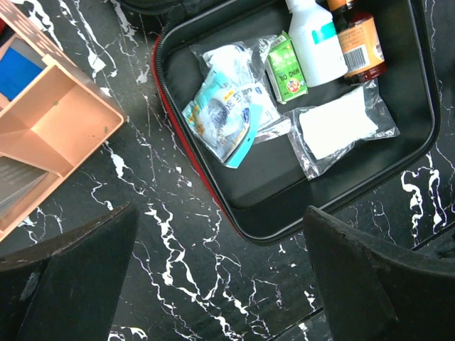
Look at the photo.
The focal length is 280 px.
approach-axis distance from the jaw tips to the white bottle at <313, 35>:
0.21 m
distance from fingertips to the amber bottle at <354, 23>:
0.26 m
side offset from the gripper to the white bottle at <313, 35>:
0.09 m to the right
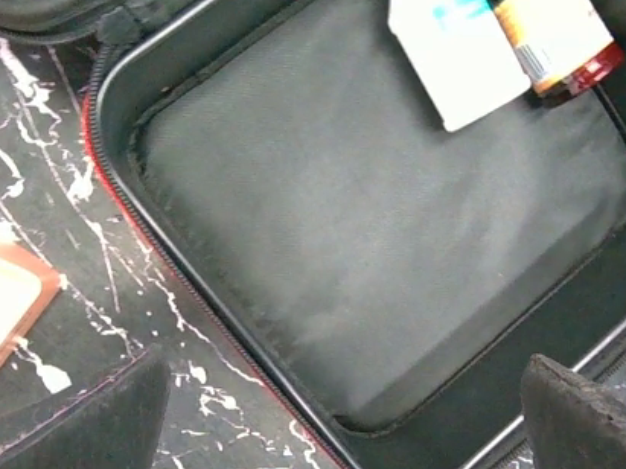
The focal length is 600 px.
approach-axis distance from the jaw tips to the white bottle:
0.19 m
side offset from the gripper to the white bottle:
0.05 m to the right
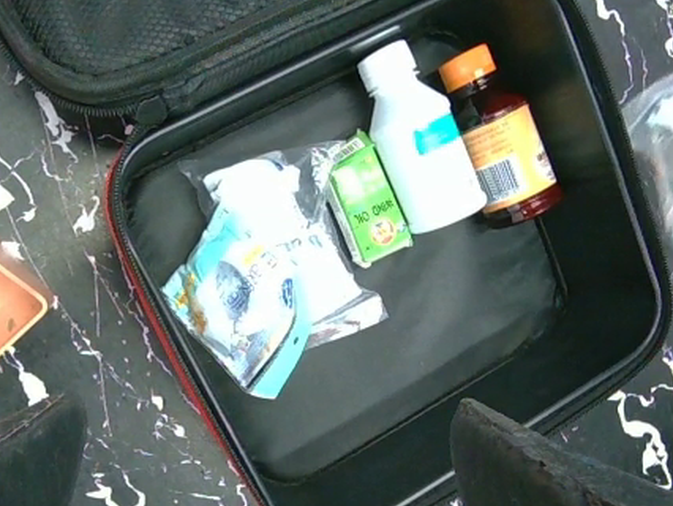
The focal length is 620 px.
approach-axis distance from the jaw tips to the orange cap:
0.25 m
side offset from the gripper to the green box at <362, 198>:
0.05 m to the right
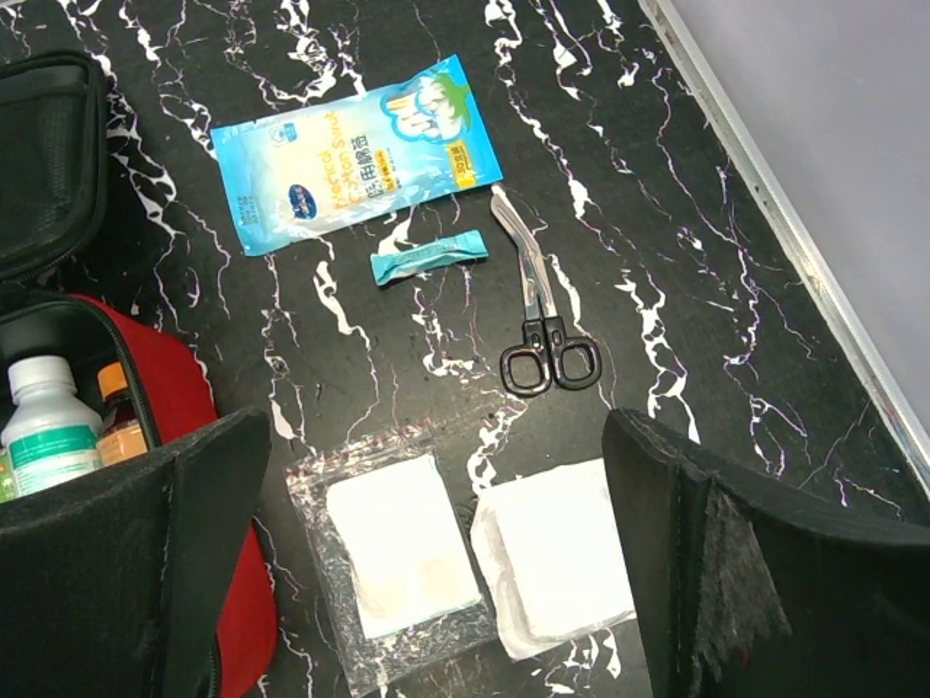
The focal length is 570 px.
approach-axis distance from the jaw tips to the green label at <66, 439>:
0.08 m
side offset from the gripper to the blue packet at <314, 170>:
0.09 m to the left
